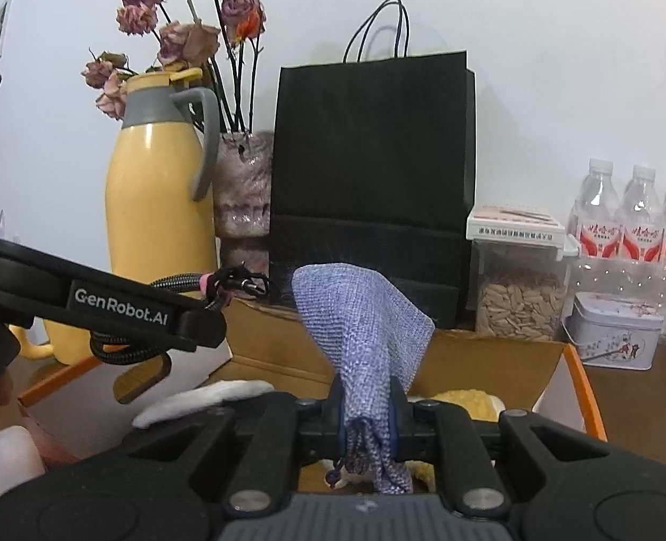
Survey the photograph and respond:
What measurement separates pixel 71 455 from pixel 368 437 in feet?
0.522

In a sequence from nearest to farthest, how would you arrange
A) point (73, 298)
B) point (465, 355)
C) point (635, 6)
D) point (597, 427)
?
1. point (73, 298)
2. point (597, 427)
3. point (465, 355)
4. point (635, 6)

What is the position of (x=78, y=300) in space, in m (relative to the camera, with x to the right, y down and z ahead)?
(-0.094, 0.010, 0.125)

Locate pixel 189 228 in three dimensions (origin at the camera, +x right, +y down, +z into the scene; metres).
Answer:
(-0.162, -0.048, 0.428)

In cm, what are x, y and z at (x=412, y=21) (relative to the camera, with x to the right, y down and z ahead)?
(10.4, -35.3, 47.5)

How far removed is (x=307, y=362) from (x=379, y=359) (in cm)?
25.1

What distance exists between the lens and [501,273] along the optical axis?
398 millimetres

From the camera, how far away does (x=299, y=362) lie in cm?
35.7

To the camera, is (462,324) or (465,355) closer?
(465,355)

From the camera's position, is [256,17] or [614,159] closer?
[256,17]

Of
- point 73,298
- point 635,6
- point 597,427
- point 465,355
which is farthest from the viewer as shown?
point 635,6

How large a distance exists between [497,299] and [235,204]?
0.351 m

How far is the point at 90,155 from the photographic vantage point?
0.843 m

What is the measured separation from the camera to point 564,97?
16.37 inches

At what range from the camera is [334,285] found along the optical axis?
0.131 metres

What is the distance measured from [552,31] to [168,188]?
515 mm

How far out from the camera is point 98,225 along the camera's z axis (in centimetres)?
88.2

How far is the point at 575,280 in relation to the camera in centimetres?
41.6

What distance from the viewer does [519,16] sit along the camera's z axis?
41.0 centimetres

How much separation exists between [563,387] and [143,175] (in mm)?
441

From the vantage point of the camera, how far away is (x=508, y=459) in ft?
0.241

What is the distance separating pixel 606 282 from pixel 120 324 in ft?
1.610

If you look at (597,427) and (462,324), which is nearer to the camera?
(597,427)
